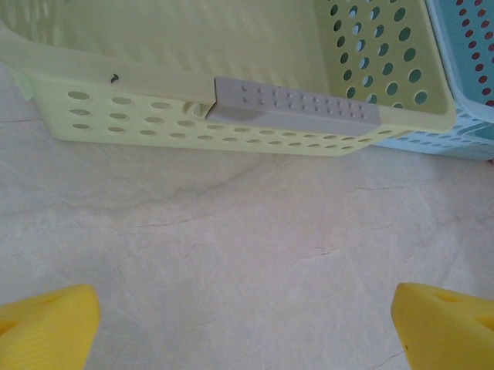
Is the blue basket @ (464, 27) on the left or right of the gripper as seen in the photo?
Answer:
The blue basket @ (464, 27)? right.
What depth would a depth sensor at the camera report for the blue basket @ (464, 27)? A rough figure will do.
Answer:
Somewhere near 14 inches.
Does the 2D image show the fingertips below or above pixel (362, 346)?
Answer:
The fingertips appear above pixel (362, 346) in the 2D image.
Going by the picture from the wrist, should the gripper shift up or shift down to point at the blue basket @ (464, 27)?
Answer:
I'd say up.
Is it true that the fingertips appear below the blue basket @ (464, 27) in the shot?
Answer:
Yes.
